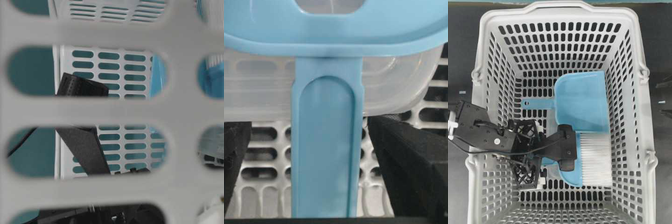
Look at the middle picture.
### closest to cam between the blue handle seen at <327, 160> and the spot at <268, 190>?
The blue handle seen at <327, 160>.

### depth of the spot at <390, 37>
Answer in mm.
109 millimetres.

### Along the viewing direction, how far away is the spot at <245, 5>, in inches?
4.1 inches.

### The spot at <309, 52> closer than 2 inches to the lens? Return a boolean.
False

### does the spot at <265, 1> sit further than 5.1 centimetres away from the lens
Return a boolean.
True

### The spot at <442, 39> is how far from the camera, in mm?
104 millimetres.

